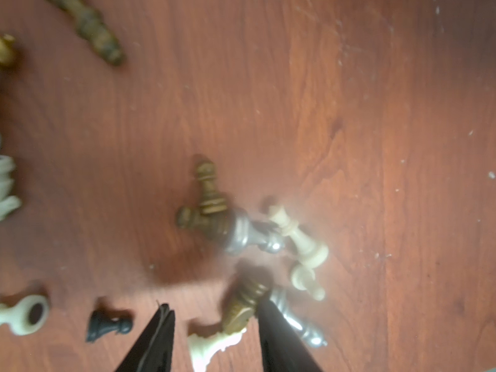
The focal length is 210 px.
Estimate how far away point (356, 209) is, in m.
0.143
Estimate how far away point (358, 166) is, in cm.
13.8
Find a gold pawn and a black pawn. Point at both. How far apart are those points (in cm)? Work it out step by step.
Gold pawn: at (240, 310), depth: about 12.6 cm
Black pawn: at (101, 324), depth: about 12.1 cm
Offset in the image plane: about 8.1 cm
Depth offset = 12.6 - 12.1 = 0.5 cm
Straight-line distance = sqrt(offset in the image plane^2 + depth offset^2) = sqrt(8.1^2 + 0.5^2) = 8.1 cm
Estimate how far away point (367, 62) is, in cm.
12.9
